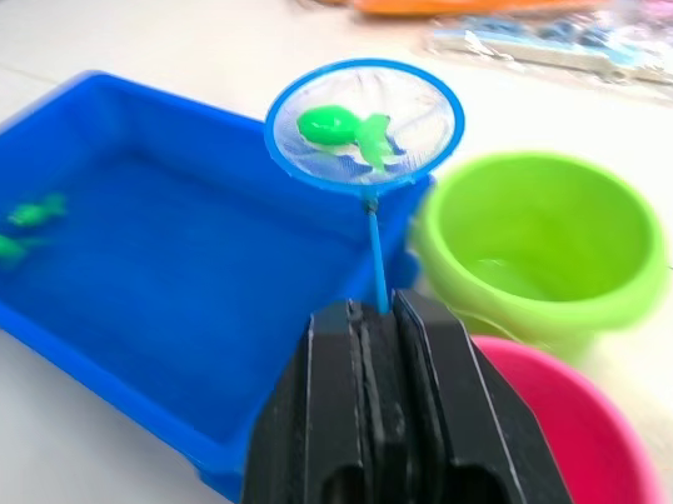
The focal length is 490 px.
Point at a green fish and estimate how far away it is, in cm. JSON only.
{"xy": [327, 126], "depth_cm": 18.7}
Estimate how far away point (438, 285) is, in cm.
22.7
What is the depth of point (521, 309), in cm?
20.5
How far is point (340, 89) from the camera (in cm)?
19.5
